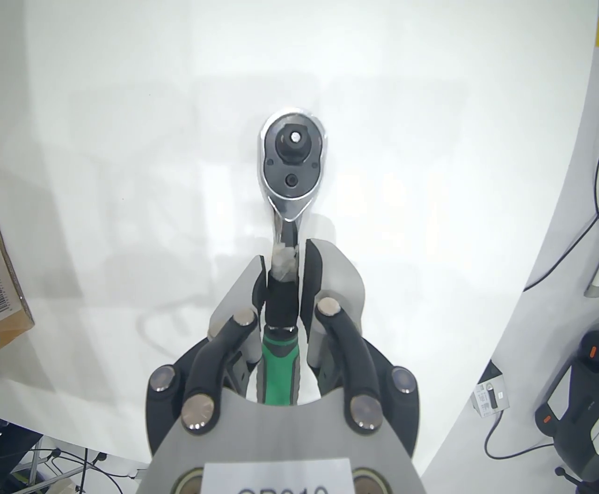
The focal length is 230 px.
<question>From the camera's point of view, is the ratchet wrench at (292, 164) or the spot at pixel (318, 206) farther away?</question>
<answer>Looks like the spot at pixel (318, 206).</answer>
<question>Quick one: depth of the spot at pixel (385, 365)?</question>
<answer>7.4 cm, roughly.</answer>
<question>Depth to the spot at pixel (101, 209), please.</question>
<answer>About 14.3 cm from the camera.</answer>
